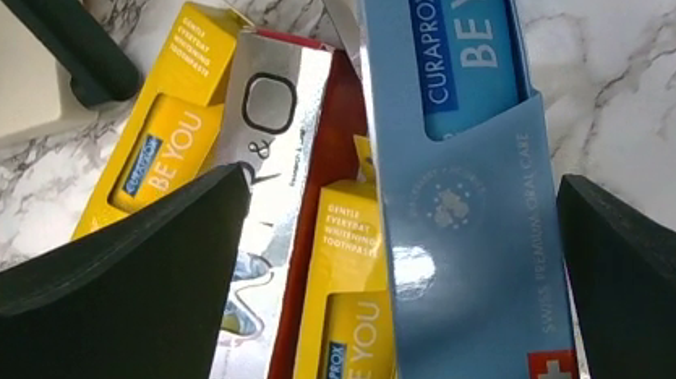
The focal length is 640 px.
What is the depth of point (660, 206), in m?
0.243
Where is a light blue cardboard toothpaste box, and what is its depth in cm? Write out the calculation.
Pixel: (456, 110)
Endpoints: (371, 130), (542, 109)
Apparent size = sqrt((542 - 371)**2 + (130 - 109)**2) = 172 px
Physical size ~ 3.7 cm
Depth = focal length * physical size / apparent size = 640 * 3.7 / 172 = 13.8 cm
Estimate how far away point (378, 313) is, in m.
0.264
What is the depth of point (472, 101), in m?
0.144
